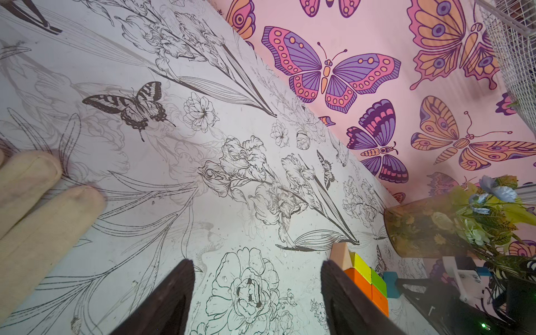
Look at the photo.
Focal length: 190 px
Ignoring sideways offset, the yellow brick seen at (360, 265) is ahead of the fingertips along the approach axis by 18 centimeters.
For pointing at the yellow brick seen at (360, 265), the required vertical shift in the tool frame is down.
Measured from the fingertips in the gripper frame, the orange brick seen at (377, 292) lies 23 centimeters to the right, 28 centimeters down and 16 centimeters forward.
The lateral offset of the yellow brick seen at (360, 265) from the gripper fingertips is 19 centimeters to the right.
